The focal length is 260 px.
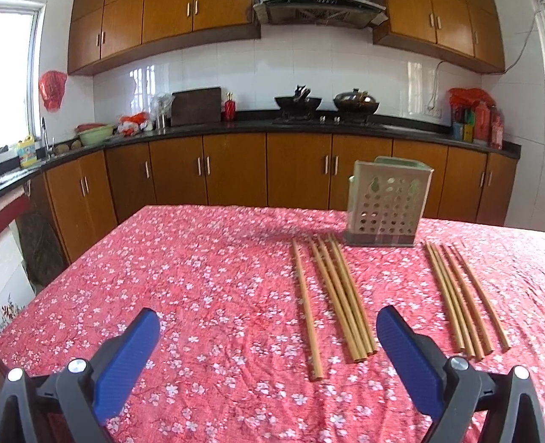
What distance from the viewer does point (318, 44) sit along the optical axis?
1676 millimetres

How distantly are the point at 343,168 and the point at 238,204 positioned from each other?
0.683 metres

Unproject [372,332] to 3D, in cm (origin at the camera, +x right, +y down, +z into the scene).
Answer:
(10.7, 11.6, 24.5)

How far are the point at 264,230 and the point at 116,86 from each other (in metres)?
2.369

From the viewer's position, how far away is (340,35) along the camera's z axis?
5.334ft

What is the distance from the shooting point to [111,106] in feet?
6.361

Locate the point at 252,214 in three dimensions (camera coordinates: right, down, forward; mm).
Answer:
(-43, -15, 551)

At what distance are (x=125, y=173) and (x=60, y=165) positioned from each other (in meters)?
0.517

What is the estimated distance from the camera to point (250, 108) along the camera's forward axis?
6.293 ft

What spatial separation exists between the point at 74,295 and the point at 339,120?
1668 mm

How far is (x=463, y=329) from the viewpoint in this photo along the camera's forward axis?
0.228 meters

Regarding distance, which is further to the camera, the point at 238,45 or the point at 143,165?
the point at 238,45

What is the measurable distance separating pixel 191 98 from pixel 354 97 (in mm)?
1225

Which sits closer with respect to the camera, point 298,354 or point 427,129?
point 298,354

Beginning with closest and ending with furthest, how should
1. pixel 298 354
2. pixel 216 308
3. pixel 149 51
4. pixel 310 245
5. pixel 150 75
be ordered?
pixel 298 354
pixel 216 308
pixel 310 245
pixel 149 51
pixel 150 75

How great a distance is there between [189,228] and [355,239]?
30.9 centimetres

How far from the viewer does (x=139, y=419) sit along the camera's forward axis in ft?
0.493

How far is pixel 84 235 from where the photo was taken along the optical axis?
1.379m

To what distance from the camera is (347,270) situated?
0.353m

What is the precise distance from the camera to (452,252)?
15.70 inches

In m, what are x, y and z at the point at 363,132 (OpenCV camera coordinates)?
(0.532, -0.527, 1.404)

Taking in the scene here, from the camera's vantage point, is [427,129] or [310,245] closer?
[310,245]

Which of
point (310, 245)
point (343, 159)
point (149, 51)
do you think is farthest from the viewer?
point (149, 51)
